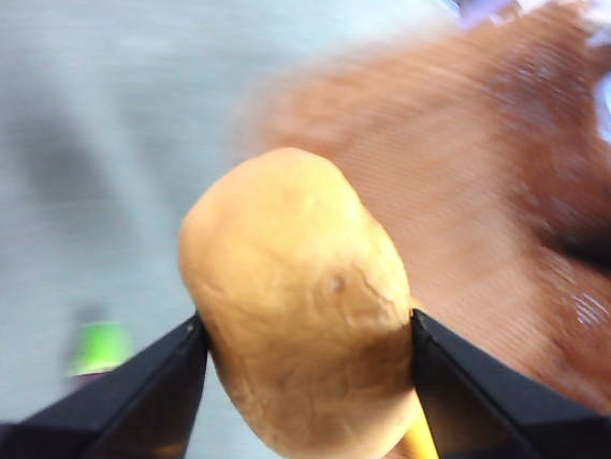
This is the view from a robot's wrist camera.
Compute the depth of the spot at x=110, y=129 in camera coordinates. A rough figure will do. 38cm
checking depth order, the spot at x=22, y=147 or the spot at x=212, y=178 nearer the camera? The spot at x=22, y=147
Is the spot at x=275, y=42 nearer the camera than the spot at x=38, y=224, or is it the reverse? The spot at x=38, y=224
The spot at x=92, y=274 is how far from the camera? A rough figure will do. 34cm
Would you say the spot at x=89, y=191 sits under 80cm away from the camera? Yes
